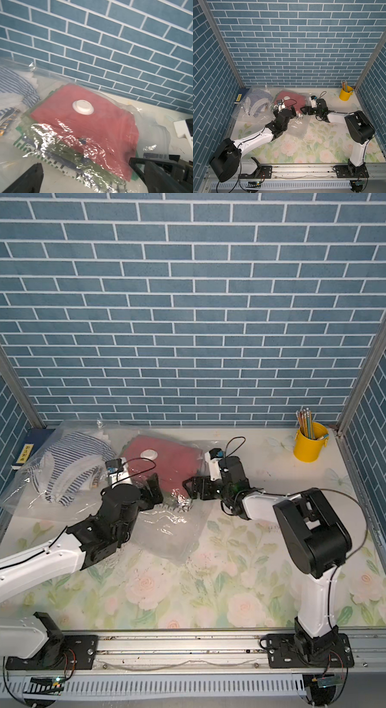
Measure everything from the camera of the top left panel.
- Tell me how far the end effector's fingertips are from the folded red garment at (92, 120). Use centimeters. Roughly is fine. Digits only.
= 17
